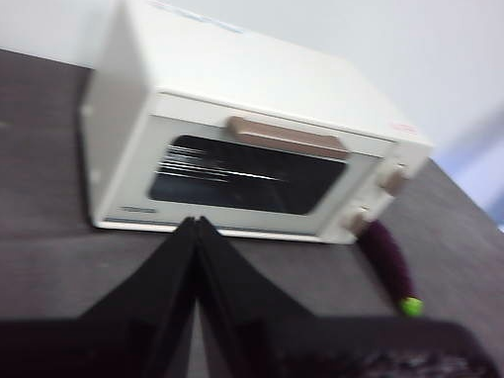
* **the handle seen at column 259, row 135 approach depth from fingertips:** 10.8 in
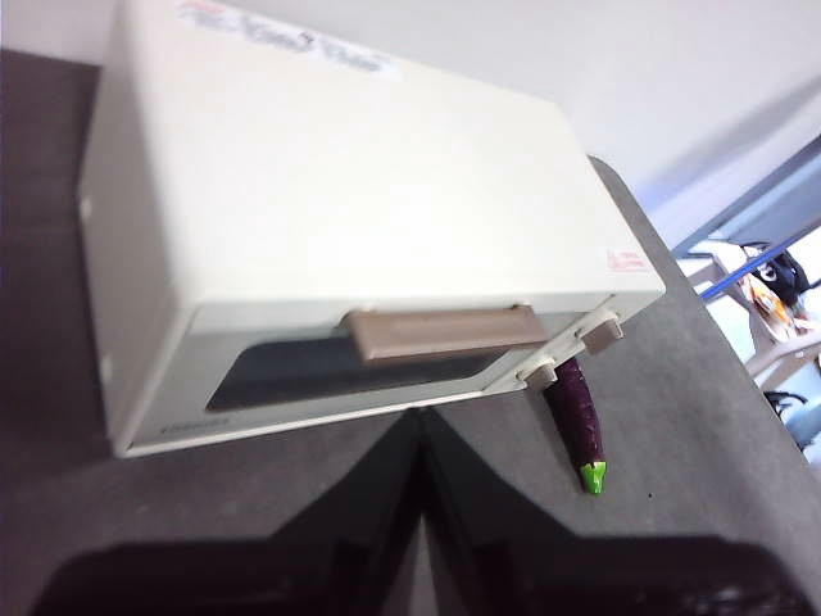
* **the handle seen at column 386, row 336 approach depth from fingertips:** 6.4 in
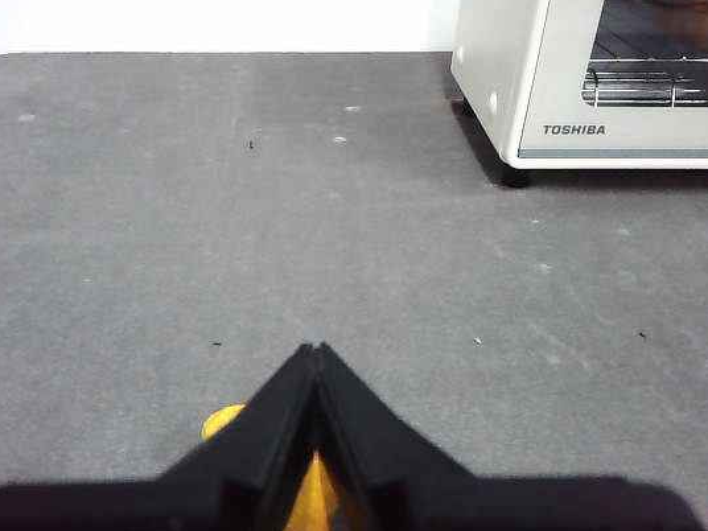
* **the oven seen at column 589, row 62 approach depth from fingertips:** 11.1 in
